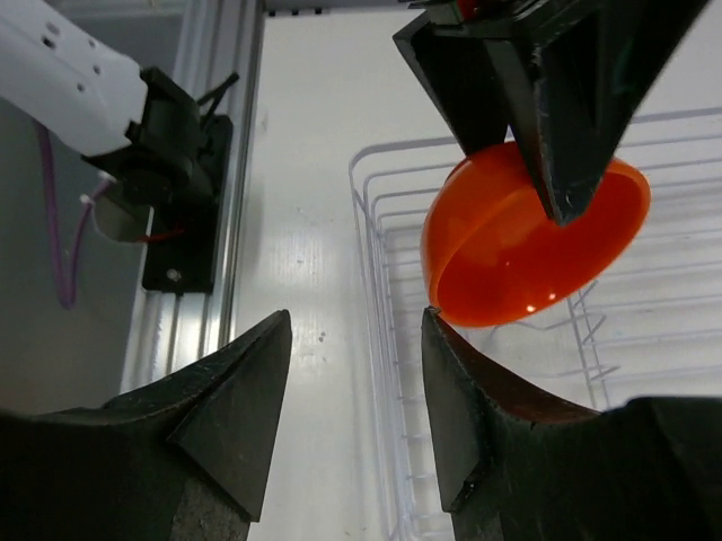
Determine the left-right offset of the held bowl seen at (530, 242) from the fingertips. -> 0.093 m right
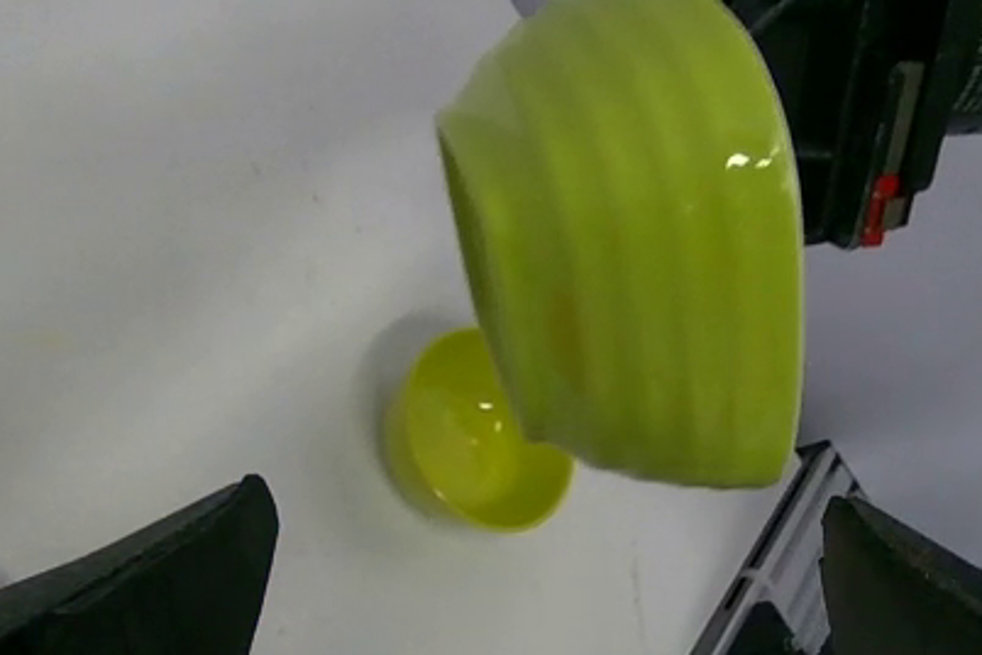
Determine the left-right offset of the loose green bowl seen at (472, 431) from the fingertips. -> 0.060 m left
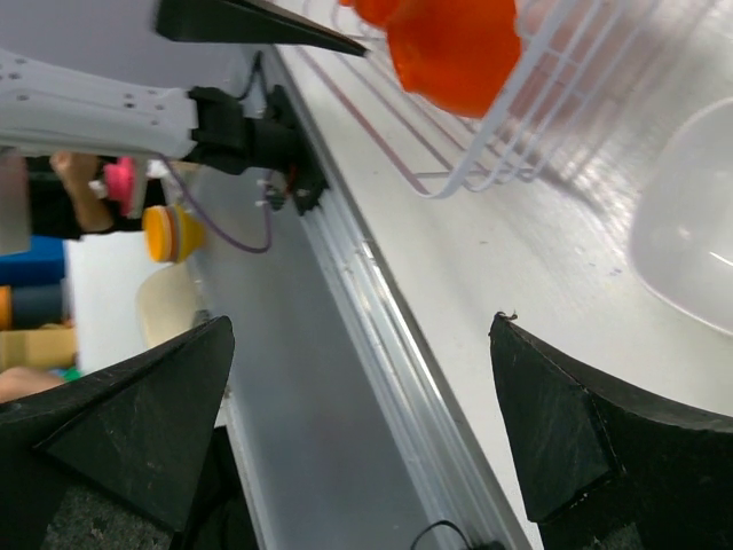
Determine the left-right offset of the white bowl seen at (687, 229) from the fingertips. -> 0.173 m right
